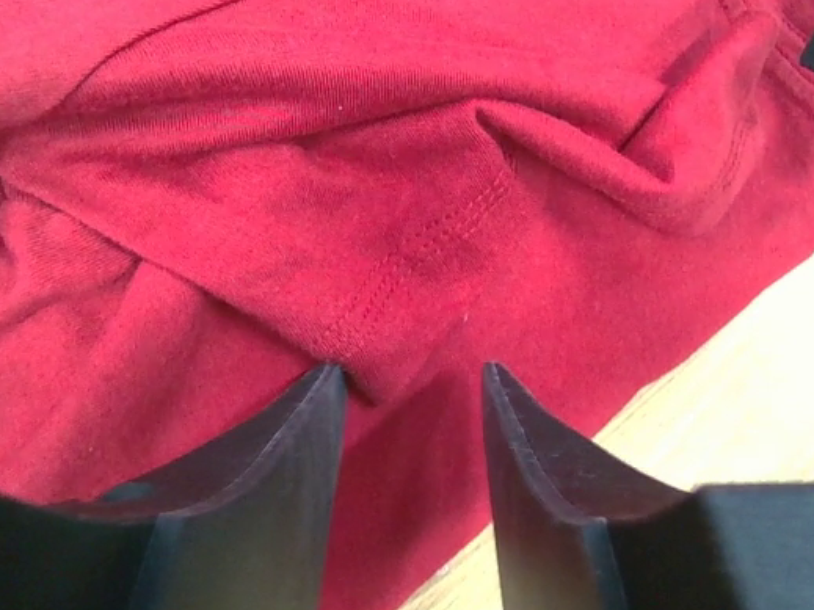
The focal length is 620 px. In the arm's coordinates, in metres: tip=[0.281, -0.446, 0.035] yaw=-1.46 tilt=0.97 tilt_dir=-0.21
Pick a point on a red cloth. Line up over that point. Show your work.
Red cloth: pixel (407, 149)
Where the gripper would land: (401, 374)
Error right in the image ≈ -0.001 m
Error up in the image ≈ 0.055 m
Image right, in the arm's axes = (cos(yaw), sin(yaw)) = (cos(-1.46), sin(-1.46)) = (0.111, -0.994)
Image up, in the arm's axes = (-sin(yaw), cos(yaw)) = (0.994, 0.111)
Move = error right × image right + error up × image up = -0.001 × (0.111, -0.994) + 0.055 × (0.994, 0.111) = (0.055, 0.007) m
New position = tip + move = (0.281, -0.446) + (0.055, 0.007) = (0.336, -0.439) m
Length of the move = √(0.055² + 0.007²) = 0.055 m
Lined up before the move (within 0.02 m)? 0.055 ≥ 0.02, so no
